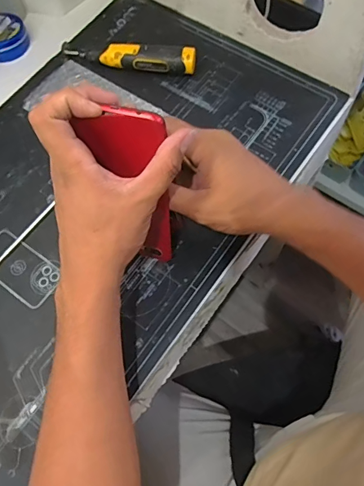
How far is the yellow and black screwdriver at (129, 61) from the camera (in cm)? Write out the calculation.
Edge pixels: (64, 54), (196, 60)
Real span across the line of sight ≈ 15.9 cm
Span in the image = √((196 - 64)² + (60 - 54)²) = 132 px
Focal length ≈ 410 px
Distance = focal length × real span / span in the image = 410 × 15.9 / 132 = 49.4 cm
